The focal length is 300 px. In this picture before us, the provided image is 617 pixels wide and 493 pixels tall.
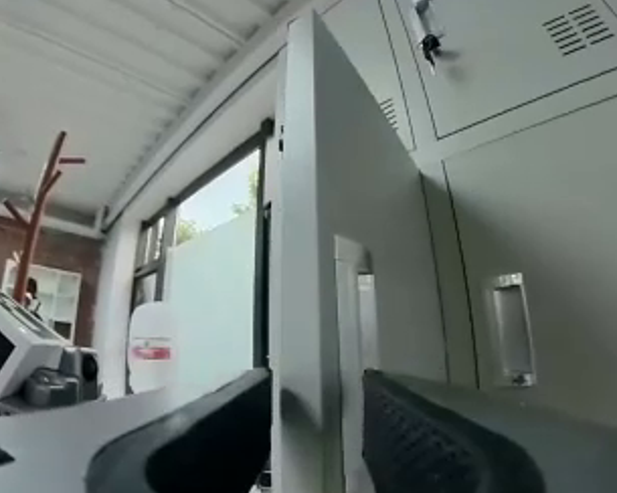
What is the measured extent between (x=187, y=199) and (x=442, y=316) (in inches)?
121.37

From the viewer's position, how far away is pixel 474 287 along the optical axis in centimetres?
28.7

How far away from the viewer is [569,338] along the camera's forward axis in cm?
21.5

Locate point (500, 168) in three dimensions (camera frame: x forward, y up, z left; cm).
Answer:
(28.4, 8.0, -20.3)

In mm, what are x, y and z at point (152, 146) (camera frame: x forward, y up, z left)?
(2674, 953, 1515)

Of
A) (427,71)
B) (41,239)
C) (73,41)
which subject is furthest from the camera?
(41,239)

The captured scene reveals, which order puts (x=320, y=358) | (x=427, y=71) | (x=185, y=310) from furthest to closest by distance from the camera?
(x=185, y=310) > (x=427, y=71) > (x=320, y=358)

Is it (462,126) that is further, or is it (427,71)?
(427,71)

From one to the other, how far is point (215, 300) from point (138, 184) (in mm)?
1793

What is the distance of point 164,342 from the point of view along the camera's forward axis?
135.4 cm

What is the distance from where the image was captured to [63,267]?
3.633 meters

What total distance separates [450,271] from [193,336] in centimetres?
238.7

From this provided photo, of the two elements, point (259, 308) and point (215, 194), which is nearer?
point (259, 308)

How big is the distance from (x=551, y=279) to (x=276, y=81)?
5.989 feet

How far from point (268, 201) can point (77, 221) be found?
12.056 ft

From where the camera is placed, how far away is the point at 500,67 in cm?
29.3

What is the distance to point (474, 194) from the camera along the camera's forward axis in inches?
11.87

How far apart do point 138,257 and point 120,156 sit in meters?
1.382

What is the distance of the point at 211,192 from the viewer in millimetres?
2617

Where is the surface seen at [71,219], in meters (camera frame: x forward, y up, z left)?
(3.721, 0.339, 3.382)

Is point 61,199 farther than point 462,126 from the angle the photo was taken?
Yes

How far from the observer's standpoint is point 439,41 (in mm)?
359

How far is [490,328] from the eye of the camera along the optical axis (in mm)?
268
